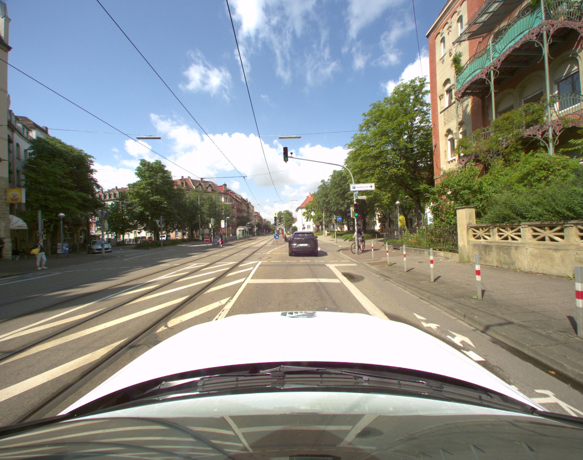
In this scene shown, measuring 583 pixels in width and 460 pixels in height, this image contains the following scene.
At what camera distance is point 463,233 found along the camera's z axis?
809 cm

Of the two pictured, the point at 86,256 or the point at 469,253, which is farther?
the point at 86,256

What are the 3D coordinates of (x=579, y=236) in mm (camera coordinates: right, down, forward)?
(6916, 181, 5320)

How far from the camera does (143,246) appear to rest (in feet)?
100

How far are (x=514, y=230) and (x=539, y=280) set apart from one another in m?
1.84

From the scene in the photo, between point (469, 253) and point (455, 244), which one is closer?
point (469, 253)

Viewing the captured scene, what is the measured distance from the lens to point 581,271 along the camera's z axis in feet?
16.3

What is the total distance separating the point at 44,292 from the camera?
6.30 metres

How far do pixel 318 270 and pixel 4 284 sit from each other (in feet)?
39.6

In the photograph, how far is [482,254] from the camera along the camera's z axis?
7.41 m

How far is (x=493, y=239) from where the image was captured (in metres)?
7.04

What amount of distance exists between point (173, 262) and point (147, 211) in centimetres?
2514

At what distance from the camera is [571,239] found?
513 cm

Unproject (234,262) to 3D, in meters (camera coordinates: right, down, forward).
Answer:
(-3.05, 1.69, 10.99)

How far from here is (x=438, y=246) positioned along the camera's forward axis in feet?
31.6

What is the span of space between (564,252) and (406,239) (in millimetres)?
7215

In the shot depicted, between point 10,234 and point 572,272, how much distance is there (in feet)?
94.0

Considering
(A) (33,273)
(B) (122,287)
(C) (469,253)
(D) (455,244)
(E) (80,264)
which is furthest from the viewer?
(E) (80,264)

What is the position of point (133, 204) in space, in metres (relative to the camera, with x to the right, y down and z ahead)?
(-25.99, -3.81, 35.05)

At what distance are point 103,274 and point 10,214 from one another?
1368 centimetres

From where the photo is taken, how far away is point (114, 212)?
156ft

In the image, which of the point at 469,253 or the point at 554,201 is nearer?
the point at 554,201

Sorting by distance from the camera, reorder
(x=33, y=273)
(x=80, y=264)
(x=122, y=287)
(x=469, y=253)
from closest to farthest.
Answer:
(x=122, y=287) → (x=469, y=253) → (x=33, y=273) → (x=80, y=264)
